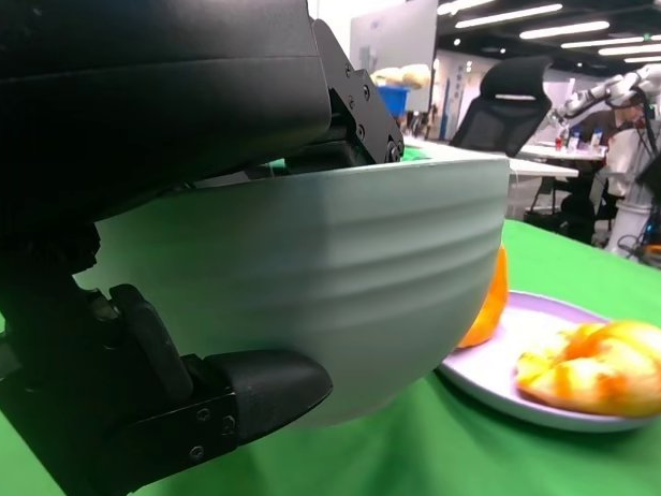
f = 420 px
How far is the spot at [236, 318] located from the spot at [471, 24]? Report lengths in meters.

5.501 m

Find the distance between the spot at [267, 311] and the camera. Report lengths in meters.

0.097 m

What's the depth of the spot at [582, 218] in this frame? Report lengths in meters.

3.098 m

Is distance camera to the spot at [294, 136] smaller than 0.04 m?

No

